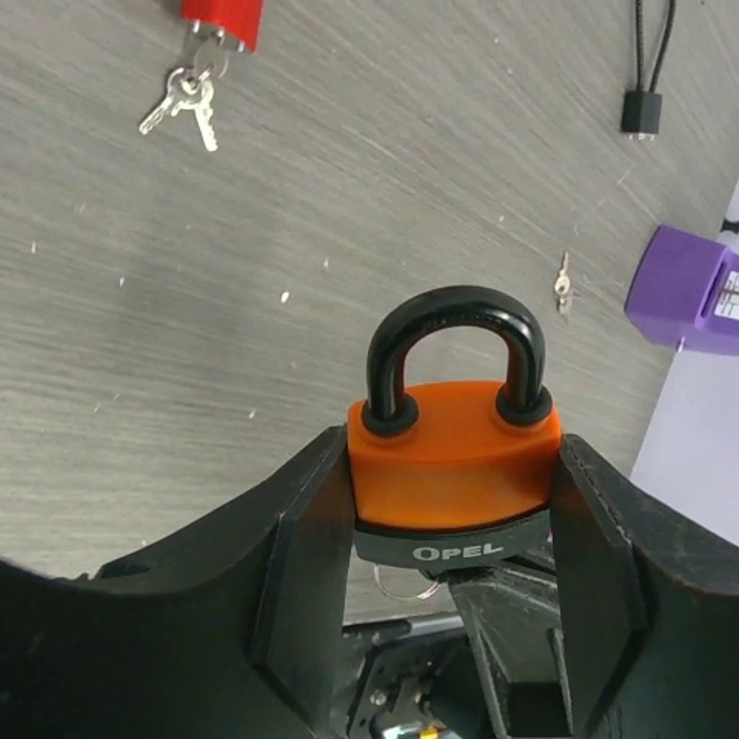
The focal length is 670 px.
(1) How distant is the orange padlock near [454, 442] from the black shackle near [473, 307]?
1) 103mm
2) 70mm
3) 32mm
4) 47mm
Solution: 3) 32mm
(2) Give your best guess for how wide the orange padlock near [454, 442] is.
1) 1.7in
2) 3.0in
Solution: 1) 1.7in
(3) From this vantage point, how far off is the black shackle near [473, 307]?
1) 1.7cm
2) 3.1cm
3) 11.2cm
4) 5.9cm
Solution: 3) 11.2cm
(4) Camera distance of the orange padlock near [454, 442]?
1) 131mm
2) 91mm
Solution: 1) 131mm
